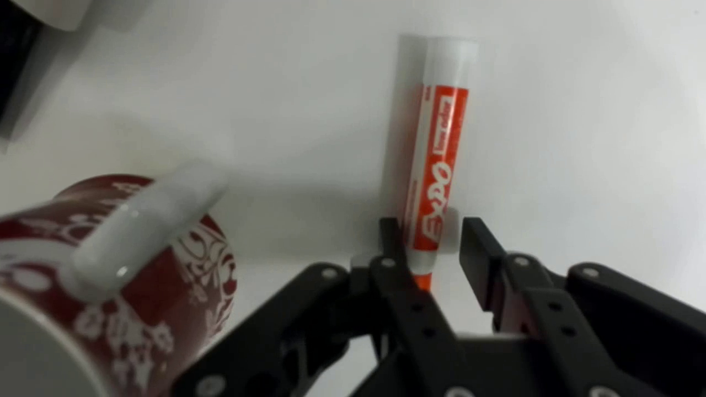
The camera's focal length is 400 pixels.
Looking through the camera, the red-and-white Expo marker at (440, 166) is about 15.8 cm away.
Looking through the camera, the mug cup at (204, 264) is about 15.6 cm away.
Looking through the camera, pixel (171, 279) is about 13.2 cm away.
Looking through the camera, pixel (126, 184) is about 16.3 cm away.
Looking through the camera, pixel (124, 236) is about 8.8 cm away.
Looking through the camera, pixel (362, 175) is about 17.3 cm away.
